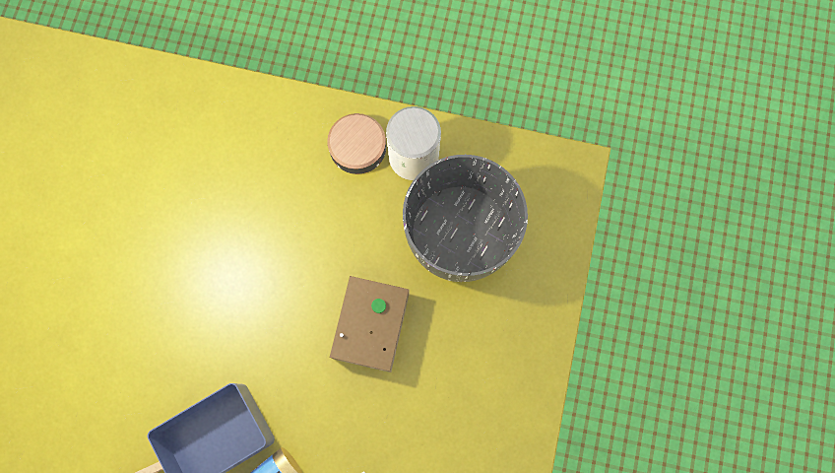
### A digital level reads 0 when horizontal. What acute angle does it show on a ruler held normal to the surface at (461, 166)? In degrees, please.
2

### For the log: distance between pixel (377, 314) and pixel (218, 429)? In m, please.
0.271

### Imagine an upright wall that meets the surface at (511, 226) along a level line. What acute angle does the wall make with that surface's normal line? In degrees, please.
80

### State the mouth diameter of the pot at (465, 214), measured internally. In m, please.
0.156

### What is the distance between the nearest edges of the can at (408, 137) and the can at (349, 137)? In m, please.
0.005

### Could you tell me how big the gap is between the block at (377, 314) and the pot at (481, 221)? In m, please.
0.037

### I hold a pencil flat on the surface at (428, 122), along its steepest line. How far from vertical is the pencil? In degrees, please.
89

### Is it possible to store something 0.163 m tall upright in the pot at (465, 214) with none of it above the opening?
no

